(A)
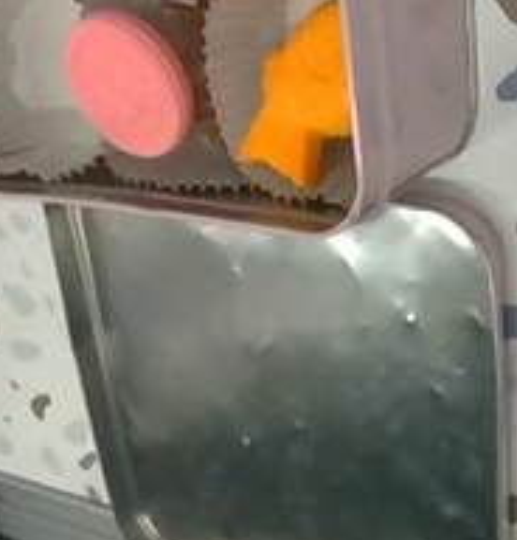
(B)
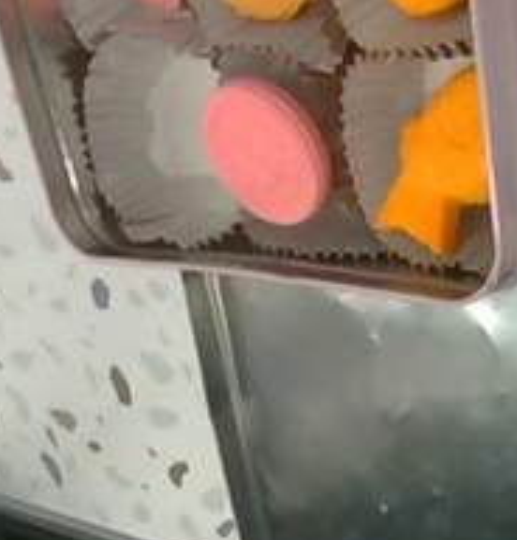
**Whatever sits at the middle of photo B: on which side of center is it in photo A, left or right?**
left

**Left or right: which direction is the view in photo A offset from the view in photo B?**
right

